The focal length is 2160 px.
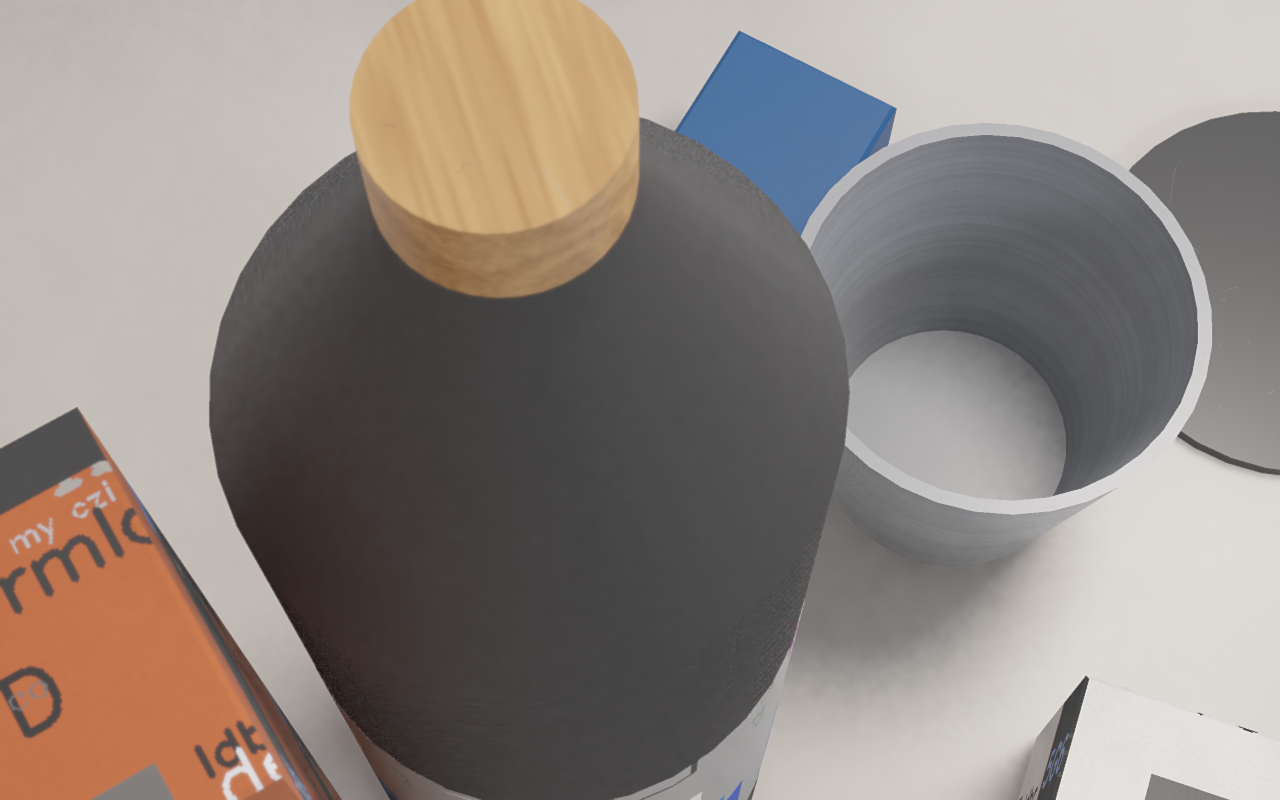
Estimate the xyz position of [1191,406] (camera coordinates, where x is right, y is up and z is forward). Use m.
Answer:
(0.116, -0.001, 0.457)

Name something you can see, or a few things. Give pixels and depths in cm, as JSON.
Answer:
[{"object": "bottle", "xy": [533, 422], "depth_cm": 25.0}]

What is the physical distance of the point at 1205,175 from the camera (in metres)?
0.564

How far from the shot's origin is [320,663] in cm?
32.4

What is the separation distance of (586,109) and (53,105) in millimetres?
386

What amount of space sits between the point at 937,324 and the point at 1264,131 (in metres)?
0.106

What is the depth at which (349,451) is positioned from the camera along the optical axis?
0.863ft

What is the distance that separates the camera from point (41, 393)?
1.791 feet

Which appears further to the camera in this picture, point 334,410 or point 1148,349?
point 1148,349

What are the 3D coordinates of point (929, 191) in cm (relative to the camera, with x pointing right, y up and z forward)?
(6.6, 4.8, 49.5)

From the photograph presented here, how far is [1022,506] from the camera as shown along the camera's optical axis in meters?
0.448

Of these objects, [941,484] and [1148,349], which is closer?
[1148,349]

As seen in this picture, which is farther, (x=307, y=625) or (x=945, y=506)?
(x=945, y=506)

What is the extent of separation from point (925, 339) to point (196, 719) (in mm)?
336

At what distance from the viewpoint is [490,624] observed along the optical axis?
273 millimetres

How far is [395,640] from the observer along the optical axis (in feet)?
0.914

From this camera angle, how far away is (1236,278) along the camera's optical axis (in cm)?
55.3

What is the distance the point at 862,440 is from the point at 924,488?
0.088 metres
